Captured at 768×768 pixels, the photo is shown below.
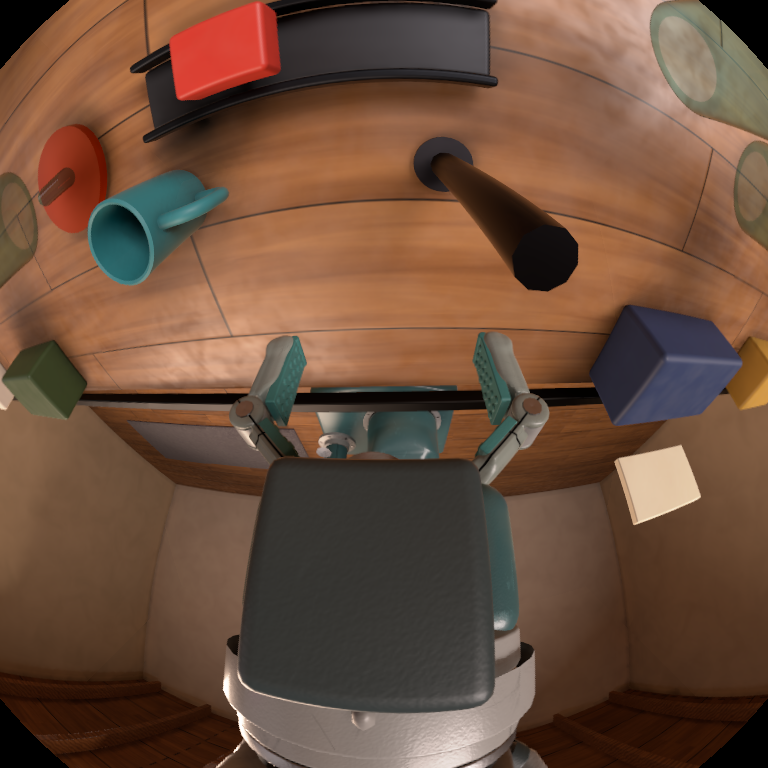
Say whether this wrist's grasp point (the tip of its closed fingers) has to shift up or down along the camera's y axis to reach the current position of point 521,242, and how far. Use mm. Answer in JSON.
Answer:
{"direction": "up", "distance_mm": 18}

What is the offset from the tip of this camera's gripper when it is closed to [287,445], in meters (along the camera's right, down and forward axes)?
(-0.030, 0.033, -0.037)

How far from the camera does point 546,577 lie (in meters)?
2.730

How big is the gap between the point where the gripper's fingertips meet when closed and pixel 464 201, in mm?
68

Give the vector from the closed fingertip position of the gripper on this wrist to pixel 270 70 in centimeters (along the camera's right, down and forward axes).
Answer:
(-6.4, -15.6, -3.0)

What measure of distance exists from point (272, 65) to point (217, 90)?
0.131 feet

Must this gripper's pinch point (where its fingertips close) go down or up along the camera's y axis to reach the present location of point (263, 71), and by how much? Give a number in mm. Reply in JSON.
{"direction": "up", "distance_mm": 152}

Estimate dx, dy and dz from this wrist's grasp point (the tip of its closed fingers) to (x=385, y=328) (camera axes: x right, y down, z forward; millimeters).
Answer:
(0, -40, 179)

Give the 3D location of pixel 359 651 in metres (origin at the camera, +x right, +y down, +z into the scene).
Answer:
(-0.003, 0.030, 0.024)

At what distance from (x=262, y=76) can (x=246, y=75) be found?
1.6cm

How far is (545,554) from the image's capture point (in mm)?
2927

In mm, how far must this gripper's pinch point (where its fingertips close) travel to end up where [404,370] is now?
226

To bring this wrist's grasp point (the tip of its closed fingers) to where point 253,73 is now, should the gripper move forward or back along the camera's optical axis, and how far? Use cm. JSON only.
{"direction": "back", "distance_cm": 3.4}

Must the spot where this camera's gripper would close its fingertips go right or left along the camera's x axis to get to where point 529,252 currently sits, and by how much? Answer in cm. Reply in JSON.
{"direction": "right", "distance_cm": 3.4}

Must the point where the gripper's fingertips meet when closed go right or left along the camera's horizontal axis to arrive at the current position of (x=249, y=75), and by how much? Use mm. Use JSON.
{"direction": "left", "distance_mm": 75}

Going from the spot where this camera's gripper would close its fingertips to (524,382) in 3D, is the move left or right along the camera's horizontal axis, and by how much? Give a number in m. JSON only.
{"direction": "right", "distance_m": 0.046}

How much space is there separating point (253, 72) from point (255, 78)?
0.018 m

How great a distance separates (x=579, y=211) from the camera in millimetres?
188

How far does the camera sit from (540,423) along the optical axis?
0.082m

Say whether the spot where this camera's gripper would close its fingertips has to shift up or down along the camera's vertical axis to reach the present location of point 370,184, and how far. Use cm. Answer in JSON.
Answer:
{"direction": "up", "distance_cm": 13.4}
